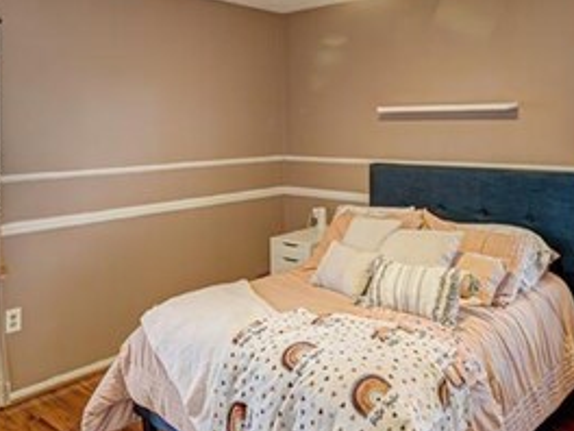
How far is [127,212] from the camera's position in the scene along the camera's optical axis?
3.87m

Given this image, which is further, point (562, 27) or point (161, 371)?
point (562, 27)

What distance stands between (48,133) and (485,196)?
8.67ft

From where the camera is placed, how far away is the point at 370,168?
4174mm

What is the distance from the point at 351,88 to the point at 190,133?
1246mm

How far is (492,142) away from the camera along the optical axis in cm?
363

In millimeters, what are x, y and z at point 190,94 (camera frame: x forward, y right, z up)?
(4131, -679, 886)

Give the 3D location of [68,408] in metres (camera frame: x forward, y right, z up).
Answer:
(3.41, -1.18, -1.02)

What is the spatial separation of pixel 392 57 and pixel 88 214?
229 cm

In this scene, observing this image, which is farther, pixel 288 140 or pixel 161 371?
pixel 288 140

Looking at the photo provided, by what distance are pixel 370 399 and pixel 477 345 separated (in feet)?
2.29

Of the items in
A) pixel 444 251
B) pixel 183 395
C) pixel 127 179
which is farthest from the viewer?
pixel 127 179

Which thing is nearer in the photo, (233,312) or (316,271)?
(233,312)

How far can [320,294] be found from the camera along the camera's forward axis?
307cm

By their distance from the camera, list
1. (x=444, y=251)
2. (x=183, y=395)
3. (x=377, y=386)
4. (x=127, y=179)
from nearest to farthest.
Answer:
(x=377, y=386) → (x=183, y=395) → (x=444, y=251) → (x=127, y=179)

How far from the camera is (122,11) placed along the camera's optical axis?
3.66 meters

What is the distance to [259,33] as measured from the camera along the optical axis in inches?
179

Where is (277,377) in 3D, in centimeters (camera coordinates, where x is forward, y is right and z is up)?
(218, -3, -57)

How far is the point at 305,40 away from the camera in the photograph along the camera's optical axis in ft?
15.0

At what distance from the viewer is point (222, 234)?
178 inches

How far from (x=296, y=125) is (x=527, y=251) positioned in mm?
2318

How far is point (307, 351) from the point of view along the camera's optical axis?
2248mm

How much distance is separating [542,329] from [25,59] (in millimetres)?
3077
